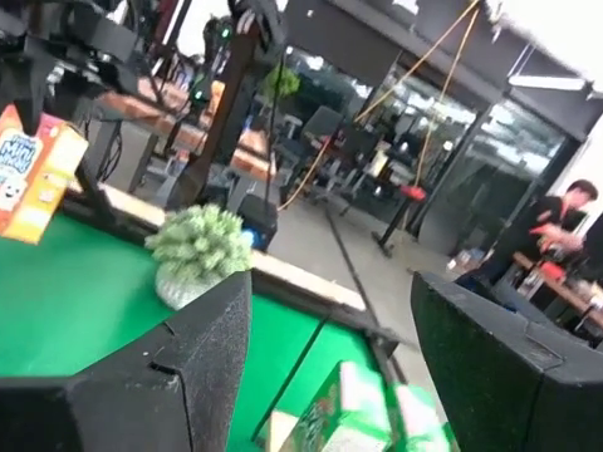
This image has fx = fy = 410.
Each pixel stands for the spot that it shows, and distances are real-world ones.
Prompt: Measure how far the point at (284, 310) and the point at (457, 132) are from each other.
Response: 442.3 centimeters

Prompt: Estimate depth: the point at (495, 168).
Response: 475.1 centimeters

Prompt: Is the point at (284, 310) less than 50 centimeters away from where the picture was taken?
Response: No

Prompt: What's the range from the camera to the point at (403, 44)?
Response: 420.6 centimeters

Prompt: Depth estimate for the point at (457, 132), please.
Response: 458.0 centimeters

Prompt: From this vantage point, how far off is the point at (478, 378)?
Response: 7.5 centimeters

